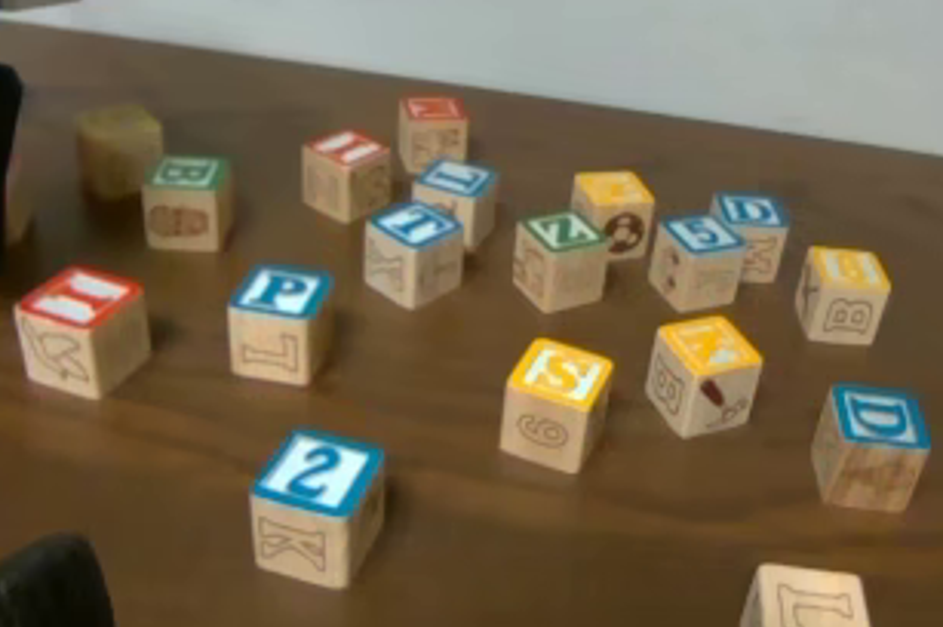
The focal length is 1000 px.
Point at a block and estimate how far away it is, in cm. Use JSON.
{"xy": [320, 484], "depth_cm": 28.3}
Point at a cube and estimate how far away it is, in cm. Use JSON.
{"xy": [806, 619], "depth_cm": 26.7}
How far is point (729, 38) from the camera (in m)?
0.600
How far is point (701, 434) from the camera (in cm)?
37.1
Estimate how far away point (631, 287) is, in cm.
44.9
